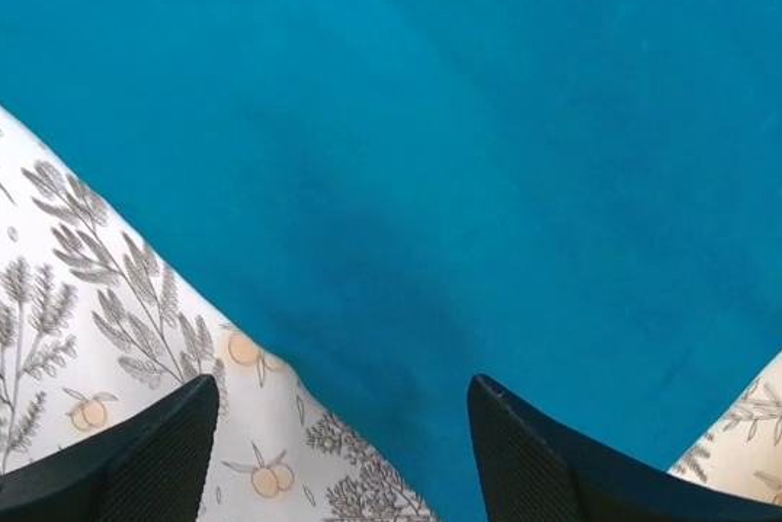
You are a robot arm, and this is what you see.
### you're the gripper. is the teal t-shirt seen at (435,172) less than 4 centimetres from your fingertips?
Nope

